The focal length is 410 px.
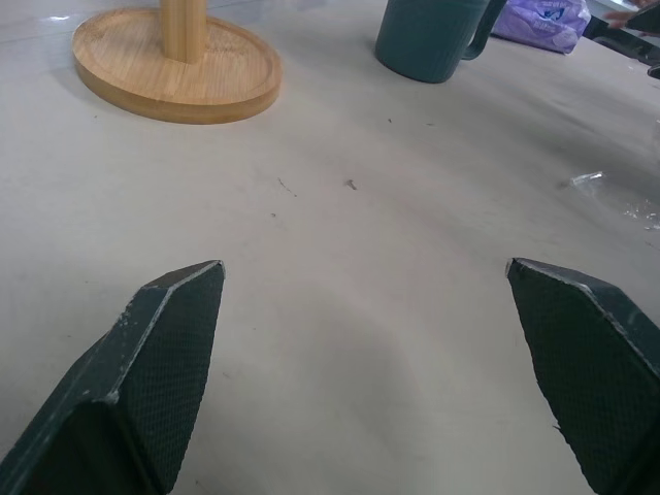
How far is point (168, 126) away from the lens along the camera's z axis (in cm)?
21.6

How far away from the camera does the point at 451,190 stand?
0.236 m

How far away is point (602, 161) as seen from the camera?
314mm

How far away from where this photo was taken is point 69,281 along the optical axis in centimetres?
13.6

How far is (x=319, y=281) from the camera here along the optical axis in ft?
0.536

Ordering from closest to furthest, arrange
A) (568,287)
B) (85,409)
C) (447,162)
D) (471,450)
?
(85,409)
(568,287)
(471,450)
(447,162)

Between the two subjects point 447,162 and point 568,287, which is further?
point 447,162

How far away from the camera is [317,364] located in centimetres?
13.6

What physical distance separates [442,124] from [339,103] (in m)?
0.077

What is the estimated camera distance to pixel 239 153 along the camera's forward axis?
21.3cm

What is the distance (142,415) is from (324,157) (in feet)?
0.610

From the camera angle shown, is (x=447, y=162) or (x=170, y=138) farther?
(x=447, y=162)

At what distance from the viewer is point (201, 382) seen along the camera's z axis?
85mm

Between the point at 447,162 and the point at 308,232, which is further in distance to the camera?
the point at 447,162

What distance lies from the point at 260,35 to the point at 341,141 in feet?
0.472

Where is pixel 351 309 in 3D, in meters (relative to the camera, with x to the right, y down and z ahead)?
(0.008, 0.023, 0.156)

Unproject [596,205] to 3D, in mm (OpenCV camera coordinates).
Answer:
(176, -29, 267)

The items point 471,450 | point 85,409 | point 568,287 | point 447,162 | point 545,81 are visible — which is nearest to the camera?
point 85,409

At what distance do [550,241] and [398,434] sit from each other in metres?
0.156

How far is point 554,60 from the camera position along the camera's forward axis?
1.588 feet

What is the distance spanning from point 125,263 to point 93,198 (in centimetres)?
3.9

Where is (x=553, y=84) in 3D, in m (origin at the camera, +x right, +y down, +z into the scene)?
(0.233, -0.173, 0.420)

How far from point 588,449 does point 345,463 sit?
0.221 feet
